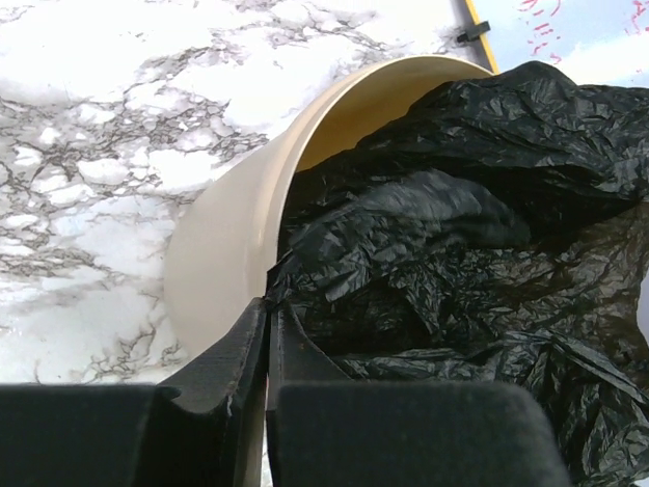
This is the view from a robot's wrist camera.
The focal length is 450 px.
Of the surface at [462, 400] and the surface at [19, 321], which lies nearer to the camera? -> the surface at [462, 400]
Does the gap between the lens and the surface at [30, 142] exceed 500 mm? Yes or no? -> no
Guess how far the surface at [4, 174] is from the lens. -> ~328 mm
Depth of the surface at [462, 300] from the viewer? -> ~236 mm
